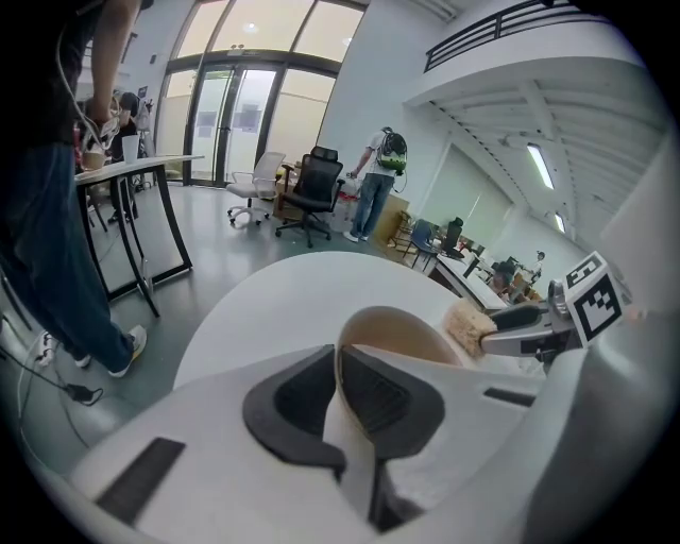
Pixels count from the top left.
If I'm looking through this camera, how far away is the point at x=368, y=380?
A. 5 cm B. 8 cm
B
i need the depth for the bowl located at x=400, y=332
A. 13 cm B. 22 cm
A
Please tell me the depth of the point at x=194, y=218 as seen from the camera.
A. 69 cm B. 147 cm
B
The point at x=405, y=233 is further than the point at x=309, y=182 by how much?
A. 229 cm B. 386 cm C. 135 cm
C
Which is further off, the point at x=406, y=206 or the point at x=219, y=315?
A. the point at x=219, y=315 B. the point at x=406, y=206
B
